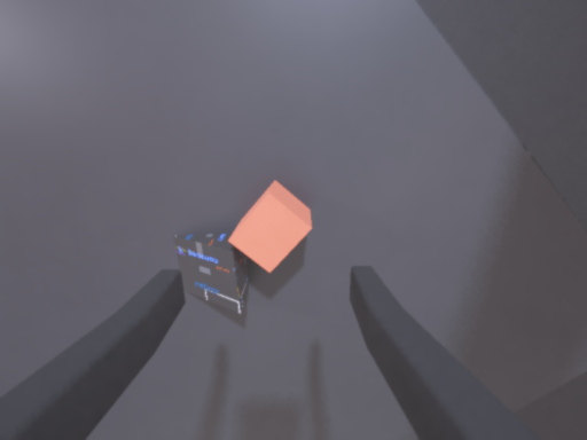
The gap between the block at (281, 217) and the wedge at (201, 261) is 0.007 meters.
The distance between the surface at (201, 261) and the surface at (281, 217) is 0.079 meters.
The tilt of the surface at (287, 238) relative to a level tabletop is 0°.
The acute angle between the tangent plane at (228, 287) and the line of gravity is 58°.
